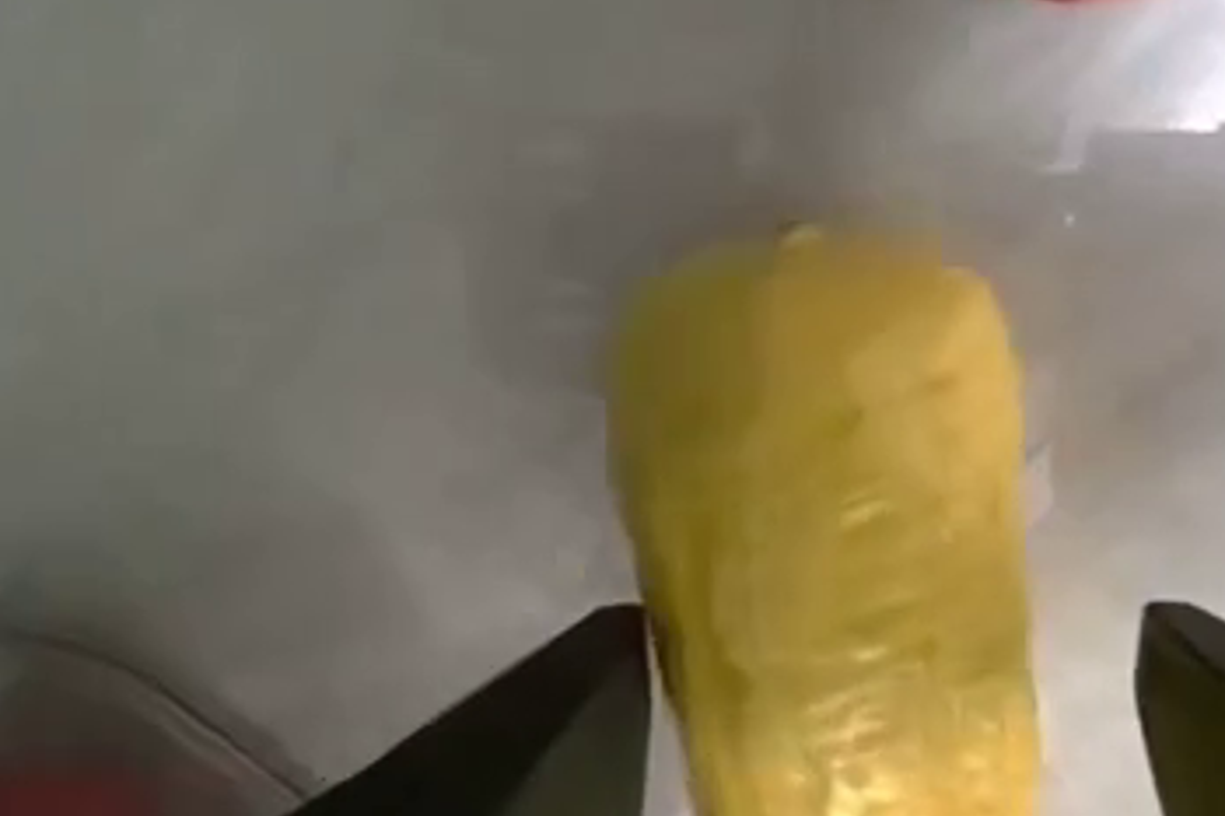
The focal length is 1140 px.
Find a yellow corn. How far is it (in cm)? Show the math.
Position in the image: (827, 639)
Edges: (664, 666), (1031, 650)
Span in pixels = √((1031 - 664)² + (666 - 650)²) = 367 px
Actual span ≈ 3.2 cm
Depth = focal length × actual span / span in pixels = 1140 × 3.2 / 367 = 9.9 cm
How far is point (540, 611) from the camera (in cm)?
13.0
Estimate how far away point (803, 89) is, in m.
0.105
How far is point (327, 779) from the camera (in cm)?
14.1
